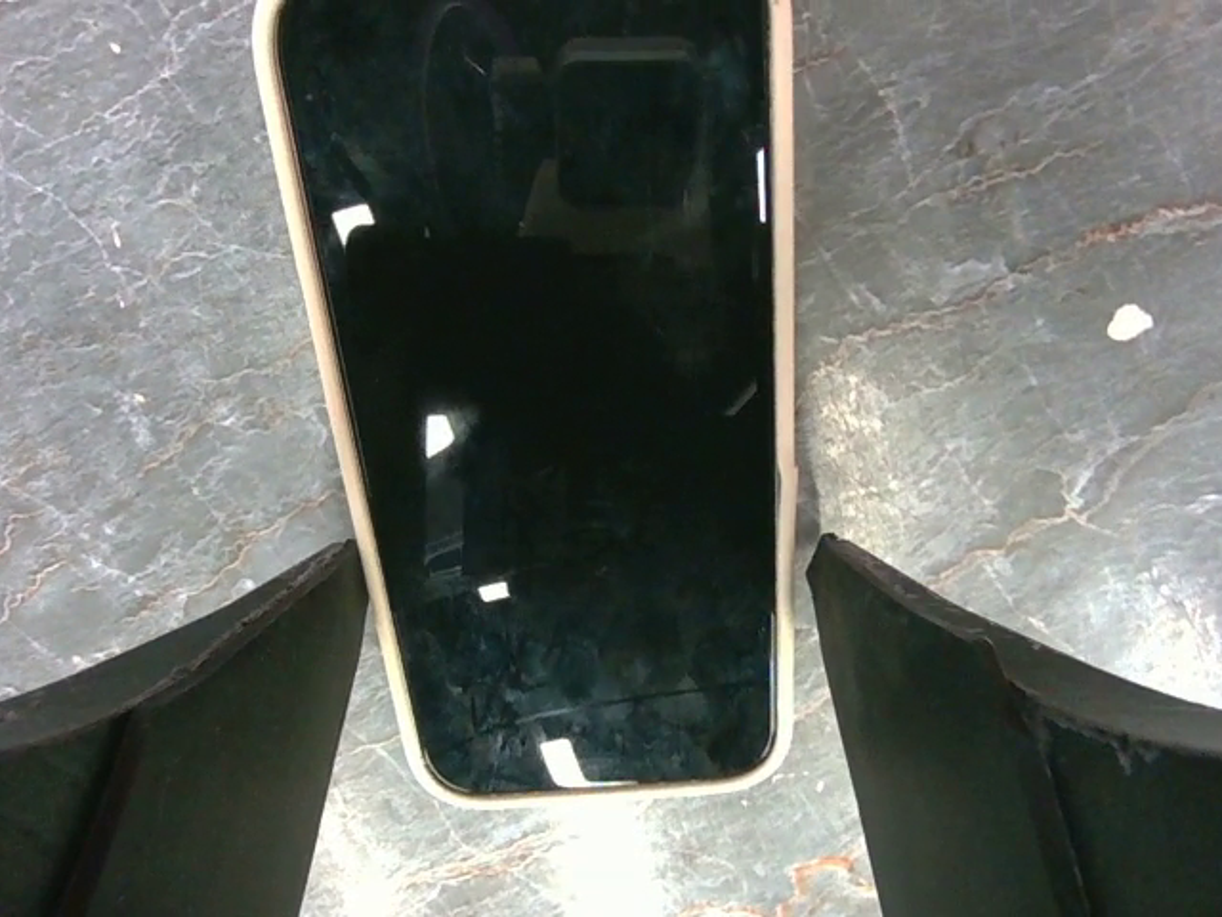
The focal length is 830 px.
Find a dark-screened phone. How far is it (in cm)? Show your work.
Pixel: (552, 383)
Endpoints: (329, 404), (793, 399)
Apparent span = √((793 − 329)² + (404 − 399)²) = 464 px
True span ≈ 7.7 cm
Distance = focal length × true span ÷ apparent span = 830 × 7.7 ÷ 464 = 13.8 cm
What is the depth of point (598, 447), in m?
0.138
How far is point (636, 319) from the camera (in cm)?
13.1
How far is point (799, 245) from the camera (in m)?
0.136
